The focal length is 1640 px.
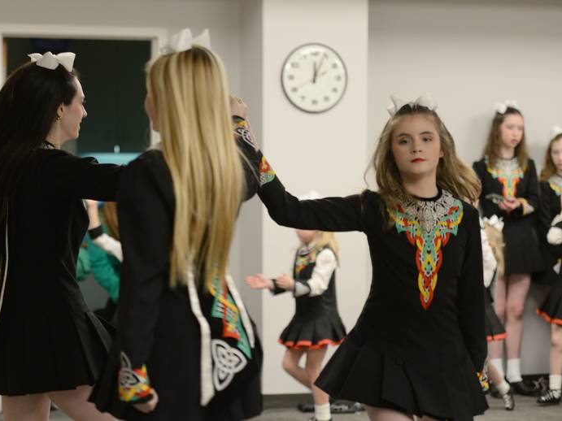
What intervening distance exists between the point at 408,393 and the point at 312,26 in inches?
243

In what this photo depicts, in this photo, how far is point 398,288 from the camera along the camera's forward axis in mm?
4937

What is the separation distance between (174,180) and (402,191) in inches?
58.7

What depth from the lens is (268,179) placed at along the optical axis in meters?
4.79

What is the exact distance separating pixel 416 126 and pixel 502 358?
6974mm

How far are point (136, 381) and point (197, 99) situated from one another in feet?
2.27

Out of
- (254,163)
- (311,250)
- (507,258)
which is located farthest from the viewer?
(507,258)

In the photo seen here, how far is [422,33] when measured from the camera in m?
11.9

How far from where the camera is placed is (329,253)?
9.38 metres

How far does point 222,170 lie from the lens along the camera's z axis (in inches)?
152

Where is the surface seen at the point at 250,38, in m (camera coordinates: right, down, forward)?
(-0.21, -1.16, 11.05)

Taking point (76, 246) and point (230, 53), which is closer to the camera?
point (76, 246)

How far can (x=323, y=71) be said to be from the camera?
35.2 feet

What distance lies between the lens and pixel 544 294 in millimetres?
12049

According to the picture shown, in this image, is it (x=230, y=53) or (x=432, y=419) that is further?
(x=230, y=53)

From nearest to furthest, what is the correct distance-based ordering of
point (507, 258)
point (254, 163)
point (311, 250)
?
point (254, 163)
point (311, 250)
point (507, 258)

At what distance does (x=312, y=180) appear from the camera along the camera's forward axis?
1073 centimetres

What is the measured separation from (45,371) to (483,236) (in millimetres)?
5314

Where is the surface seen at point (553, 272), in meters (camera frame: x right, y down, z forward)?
(1.90, 0.43, 11.45)

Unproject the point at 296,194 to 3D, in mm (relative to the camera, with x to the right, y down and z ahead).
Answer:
(102, -105, 10825)

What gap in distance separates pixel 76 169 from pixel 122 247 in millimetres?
759

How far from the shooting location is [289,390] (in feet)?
35.5
